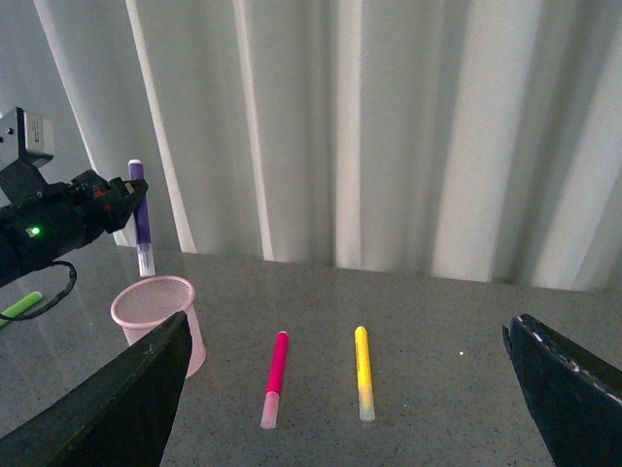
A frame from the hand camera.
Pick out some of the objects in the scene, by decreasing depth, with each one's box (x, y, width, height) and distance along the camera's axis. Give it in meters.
green marker: [0, 292, 43, 35], 0.603 m
pink cup: [111, 276, 95, 102], 0.469 m
yellow marker: [355, 327, 20, 94], 0.411 m
pink marker: [260, 331, 29, 98], 0.406 m

